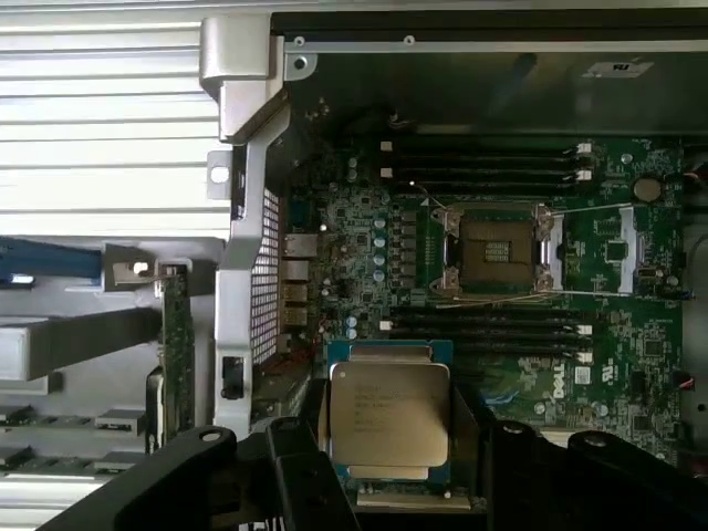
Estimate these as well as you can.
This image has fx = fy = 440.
Estimate depth: the cpu at [389, 414]. A rough figure will do. Reply in plain English.
The cpu at [389, 414] appears at a camera distance of 14 centimeters.
What distance is the surface at [206, 435] from the camera at? A rough figure will do. Reply in plain English.
Along the camera's viewing axis, the surface at [206, 435] is 10 centimeters out.
What distance is the surface at [617, 341] from the camera at? A rough figure will do. Reply in plain English.
From where the picture was taken, the surface at [617, 341] is about 34 centimeters away.
Tell me if the surface at [687, 38] is farther away than the surface at [56, 373].
No
